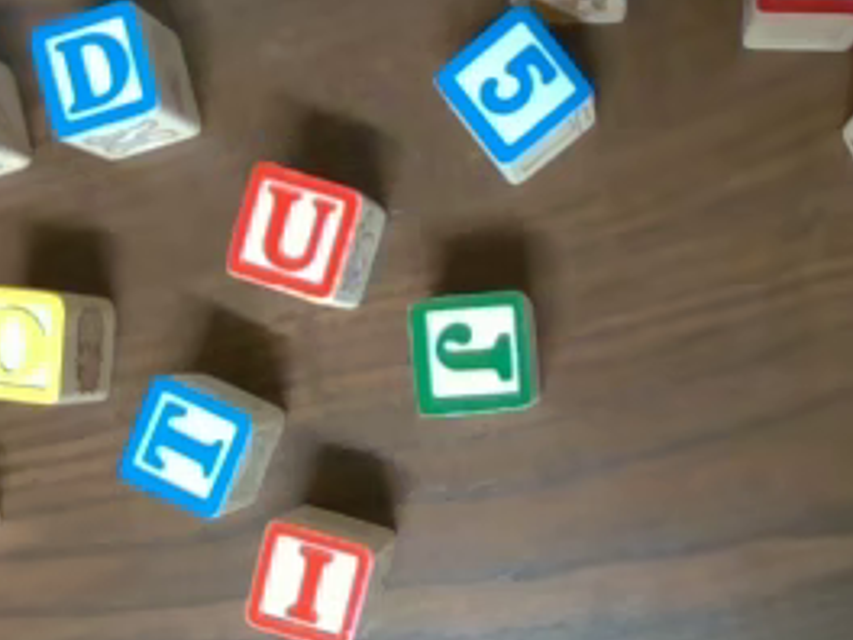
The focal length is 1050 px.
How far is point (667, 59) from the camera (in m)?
0.286
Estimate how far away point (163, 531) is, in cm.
31.1
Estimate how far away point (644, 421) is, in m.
0.294
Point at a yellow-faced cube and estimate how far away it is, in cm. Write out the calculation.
Pixel: (30, 334)
Edges: (30, 403), (39, 293)
Apparent size = √((39 − 30)² + (403 − 293)²) = 110 px
True size ≈ 2.9 cm
Distance = focal length × true size ÷ apparent size = 1050 × 2.9 ÷ 110 = 27.7 cm
